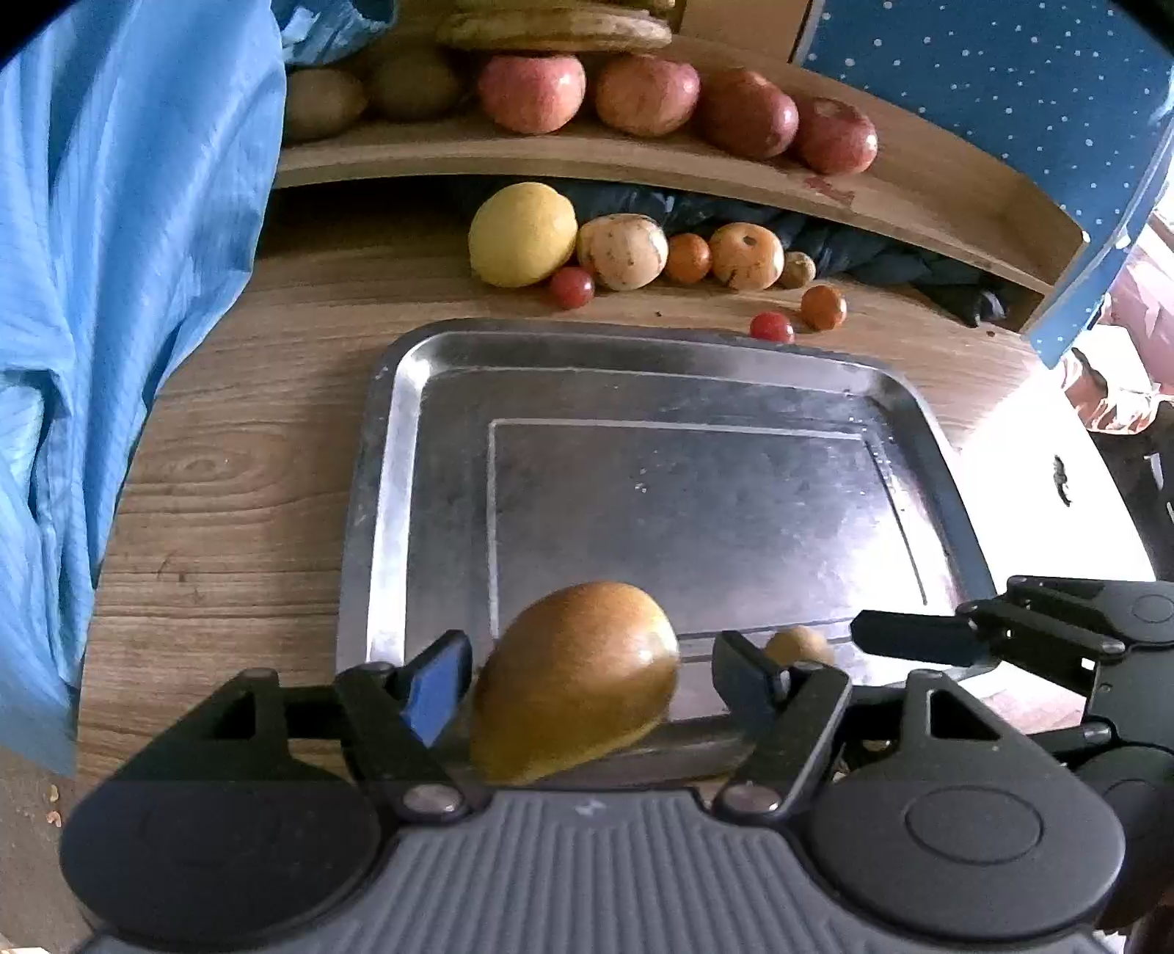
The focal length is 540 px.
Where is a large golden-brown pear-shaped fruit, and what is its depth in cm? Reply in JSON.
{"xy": [577, 679], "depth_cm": 13.3}
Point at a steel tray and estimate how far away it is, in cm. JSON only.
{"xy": [382, 478], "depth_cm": 19.4}
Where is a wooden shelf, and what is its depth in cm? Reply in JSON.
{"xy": [661, 158], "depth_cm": 27.6}
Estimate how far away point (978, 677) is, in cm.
19.3
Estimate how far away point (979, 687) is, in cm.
18.9
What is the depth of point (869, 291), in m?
0.36
